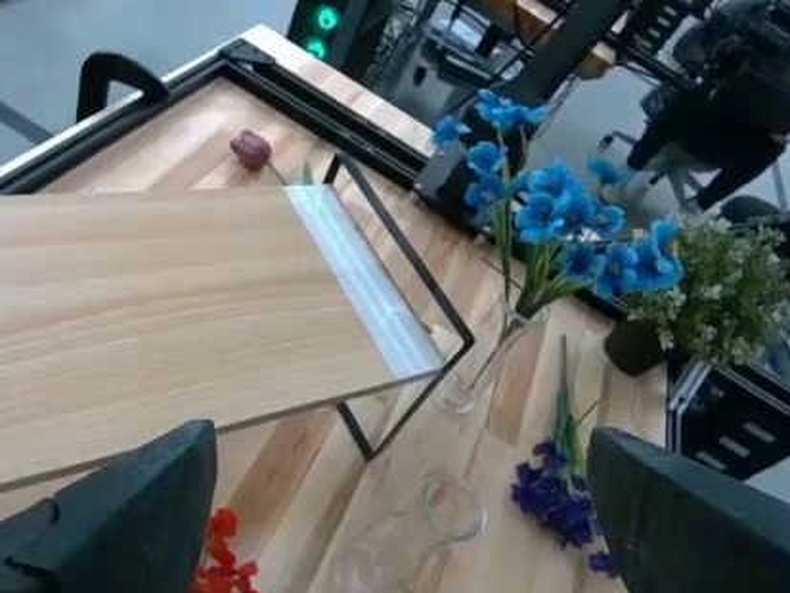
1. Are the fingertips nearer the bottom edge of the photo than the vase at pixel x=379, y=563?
No.
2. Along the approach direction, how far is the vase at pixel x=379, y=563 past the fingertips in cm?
Approx. 30.1 cm.
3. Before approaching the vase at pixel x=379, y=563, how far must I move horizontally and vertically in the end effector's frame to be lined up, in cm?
Right: 0.7 cm, down: 26.7 cm.
